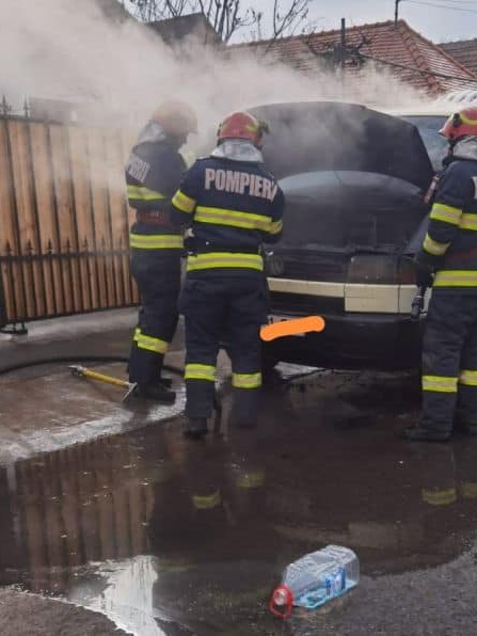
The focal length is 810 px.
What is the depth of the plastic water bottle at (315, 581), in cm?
308.0
